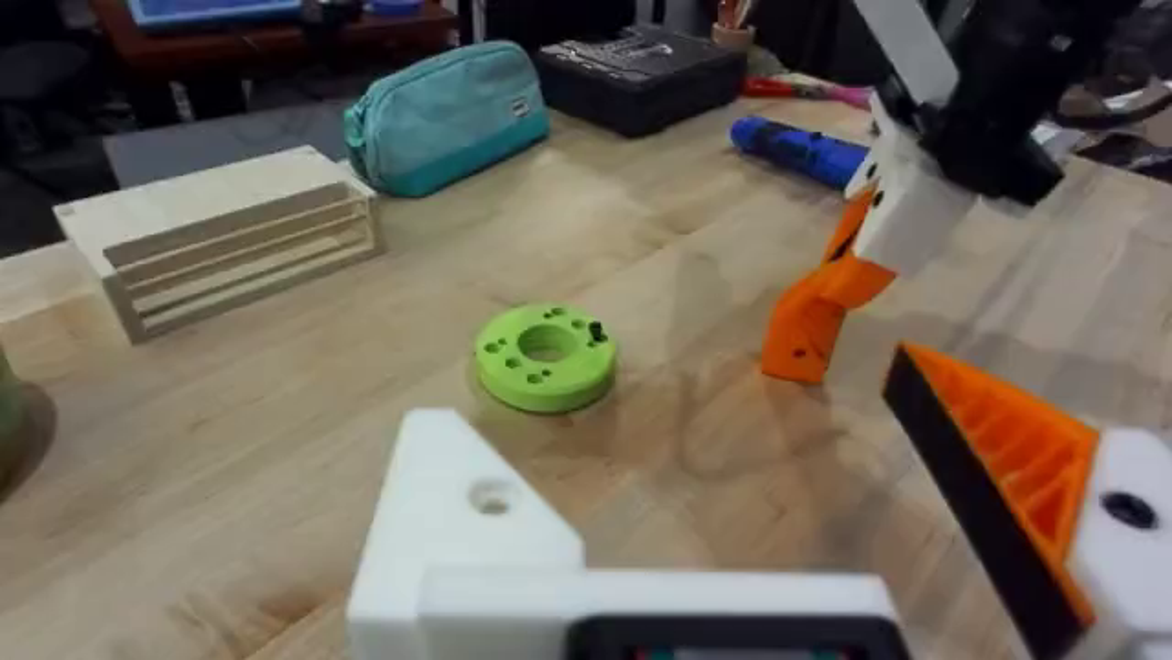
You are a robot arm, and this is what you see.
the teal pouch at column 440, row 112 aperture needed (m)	0.106
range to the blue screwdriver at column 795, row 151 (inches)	26.6
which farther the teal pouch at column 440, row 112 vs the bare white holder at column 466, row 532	teal pouch
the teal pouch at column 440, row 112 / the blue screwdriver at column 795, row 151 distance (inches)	13.9
